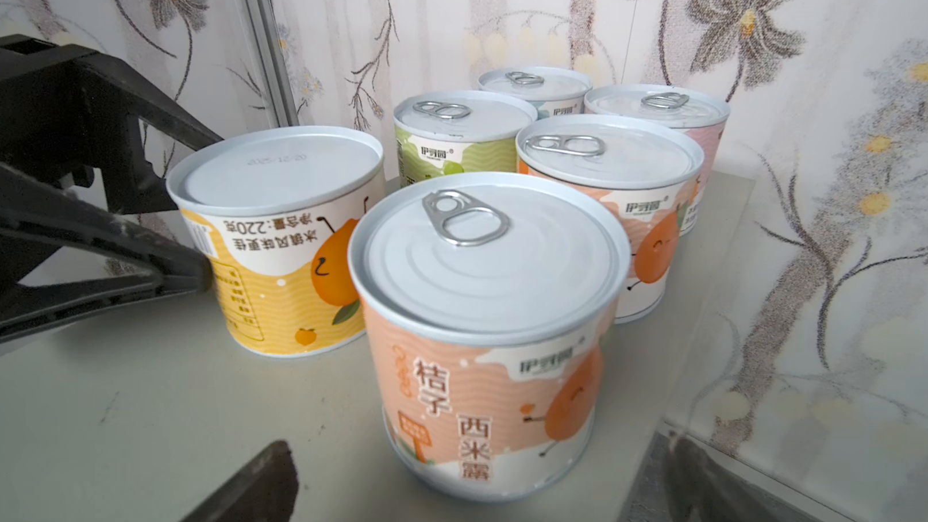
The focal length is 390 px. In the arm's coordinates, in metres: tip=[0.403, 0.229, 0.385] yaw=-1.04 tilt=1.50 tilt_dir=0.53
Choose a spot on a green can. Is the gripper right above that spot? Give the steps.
Green can: pixel (458, 130)
Where the gripper would land: (474, 464)
Gap right in the image ≈ -0.006 m
Gap up in the image ≈ 0.131 m
Image right, in the arm's axes = (cos(yaw), sin(yaw)) = (cos(-1.04), sin(-1.04)) = (0.506, -0.862)
Image up, in the arm's axes = (-sin(yaw), cos(yaw)) = (0.862, 0.506)
Move = gap right · image right + gap up · image up = -0.006 · (0.506, -0.862) + 0.131 · (0.862, 0.506) = (0.110, 0.071) m
New position = tip + move = (0.403, 0.229) + (0.110, 0.071) = (0.513, 0.300) m
Distance to move = √(0.110² + 0.071²) = 0.131 m
Lined up (within 0.02 m)? 0.131 ≥ 0.02, so no
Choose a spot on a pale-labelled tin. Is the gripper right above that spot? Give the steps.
Pale-labelled tin: pixel (236, 192)
Where the gripper would land: (474, 464)
Gap right in the image ≈ -0.081 m
Gap up in the image ≈ 0.068 m
Image right, in the arm's axes = (cos(yaw), sin(yaw)) = (cos(-1.04), sin(-1.04)) = (0.506, -0.862)
Image up, in the arm's axes = (-sin(yaw), cos(yaw)) = (0.862, 0.506)
Move = gap right · image right + gap up · image up = -0.081 · (0.506, -0.862) + 0.068 · (0.862, 0.506) = (0.018, 0.104) m
New position = tip + move = (0.403, 0.229) + (0.018, 0.104) = (0.421, 0.333) m
Distance to move = √(0.018² + 0.104²) = 0.106 m
Lined up (within 0.02 m)? 0.106 ≥ 0.02, so no
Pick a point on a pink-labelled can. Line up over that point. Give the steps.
Pink-labelled can: pixel (688, 110)
Where the gripper would land: (474, 464)
Gap right in the image ≈ 0.116 m
Gap up in the image ≈ 0.159 m
Image right, in the arm's axes = (cos(yaw), sin(yaw)) = (cos(-1.04), sin(-1.04)) = (0.506, -0.862)
Image up, in the arm's axes = (-sin(yaw), cos(yaw)) = (0.862, 0.506)
Move = gap right · image right + gap up · image up = 0.116 · (0.506, -0.862) + 0.159 · (0.862, 0.506) = (0.196, -0.020) m
New position = tip + move = (0.403, 0.229) + (0.196, -0.020) = (0.599, 0.209) m
Distance to move = √(0.196² + (-0.020)²) = 0.197 m
Lined up to begin with (within 0.02 m)? 0.197 ≥ 0.02, so no
